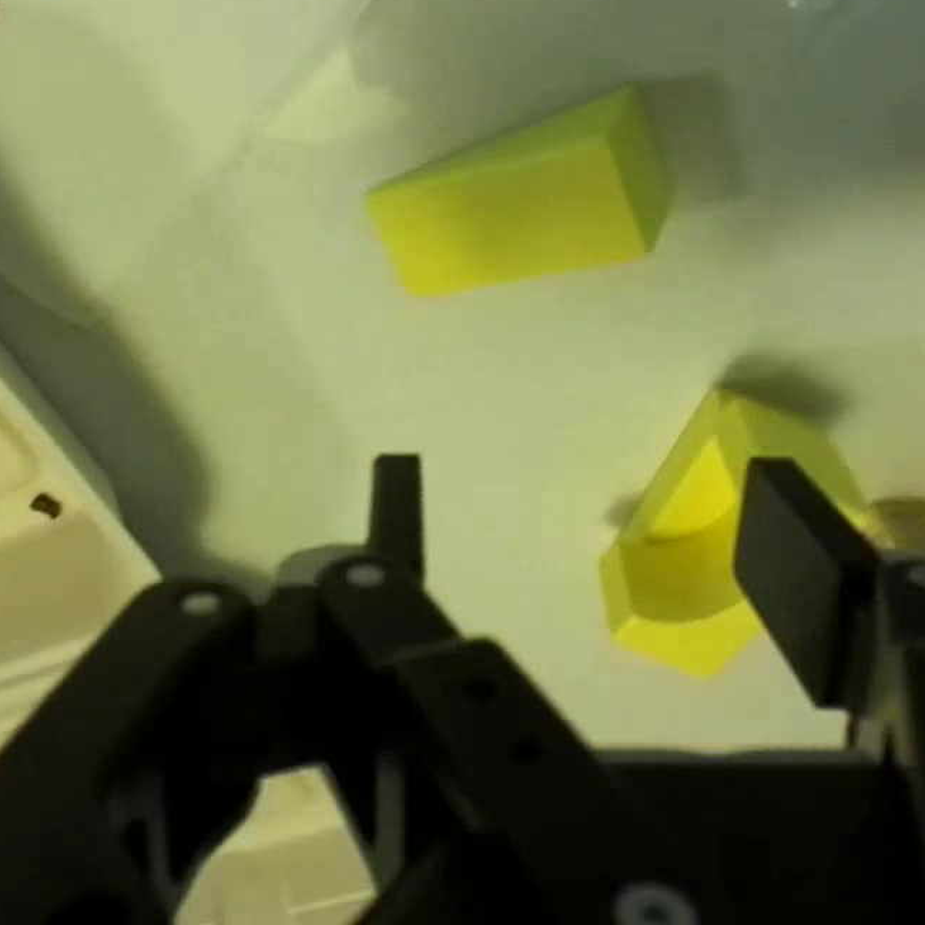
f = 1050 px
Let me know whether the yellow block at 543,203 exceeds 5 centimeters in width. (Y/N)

N

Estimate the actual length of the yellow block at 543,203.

6.1 centimeters

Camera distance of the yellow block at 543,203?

21.7 centimeters

